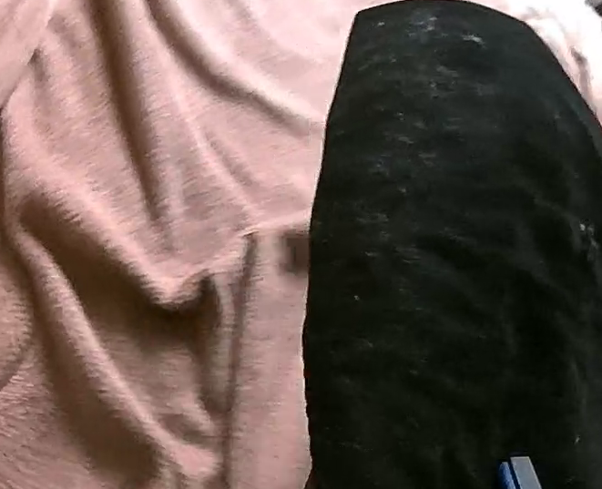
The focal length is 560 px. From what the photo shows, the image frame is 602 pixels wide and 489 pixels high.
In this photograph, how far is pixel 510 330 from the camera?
111 millimetres

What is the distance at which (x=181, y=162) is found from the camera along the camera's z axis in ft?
0.649

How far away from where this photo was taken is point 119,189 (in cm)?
18.1

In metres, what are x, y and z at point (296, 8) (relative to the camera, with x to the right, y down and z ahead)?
(-0.007, -0.126, 0.285)

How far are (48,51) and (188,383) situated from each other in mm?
126

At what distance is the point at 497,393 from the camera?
0.106 meters

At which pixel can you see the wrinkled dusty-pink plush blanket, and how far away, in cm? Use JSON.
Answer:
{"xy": [4, 104], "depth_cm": 16.1}

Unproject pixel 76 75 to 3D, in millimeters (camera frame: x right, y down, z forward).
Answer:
(-82, -62, 187)

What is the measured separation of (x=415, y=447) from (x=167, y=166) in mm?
135

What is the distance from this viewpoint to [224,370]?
177 mm

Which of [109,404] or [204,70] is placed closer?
[109,404]

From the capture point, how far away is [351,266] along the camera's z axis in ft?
0.355

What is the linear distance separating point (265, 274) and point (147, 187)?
51 mm

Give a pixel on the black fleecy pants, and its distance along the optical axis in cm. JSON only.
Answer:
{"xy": [486, 277], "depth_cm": 11.1}

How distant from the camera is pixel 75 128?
17.9 cm

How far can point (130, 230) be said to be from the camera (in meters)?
0.176

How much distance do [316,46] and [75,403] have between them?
0.680 feet

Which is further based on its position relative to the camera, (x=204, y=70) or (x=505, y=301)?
(x=204, y=70)

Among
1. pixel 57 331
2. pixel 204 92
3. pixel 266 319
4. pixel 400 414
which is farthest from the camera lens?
pixel 204 92
